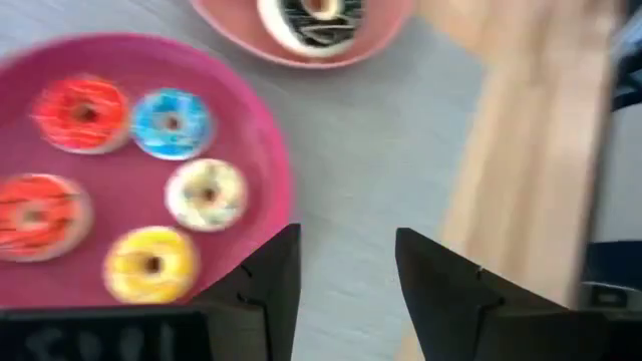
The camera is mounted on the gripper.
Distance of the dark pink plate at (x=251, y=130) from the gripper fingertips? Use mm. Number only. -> 161
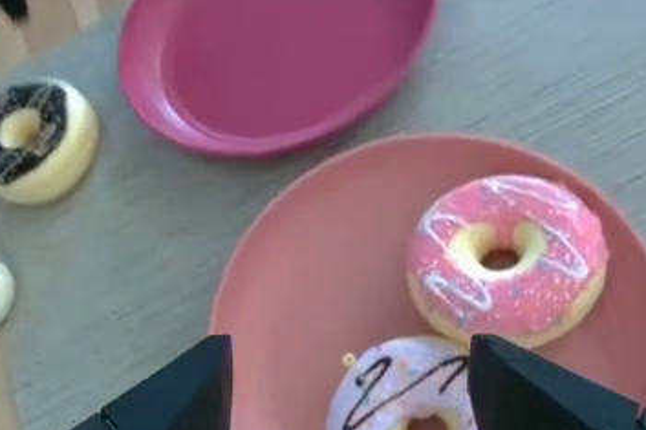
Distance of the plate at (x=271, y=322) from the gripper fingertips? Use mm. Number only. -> 182
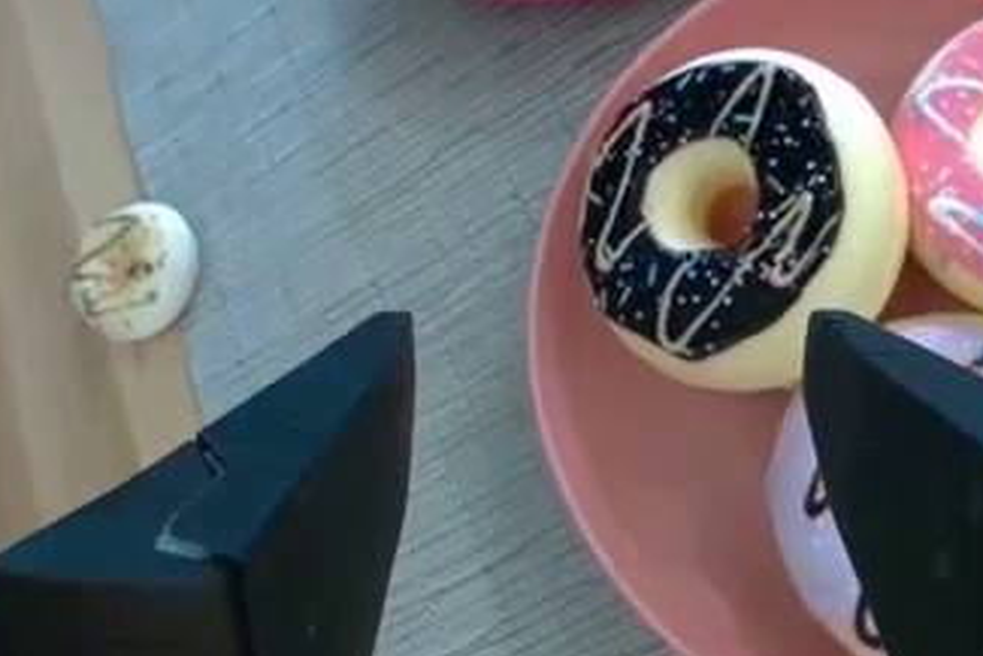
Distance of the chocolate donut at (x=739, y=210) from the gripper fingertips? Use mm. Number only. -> 134
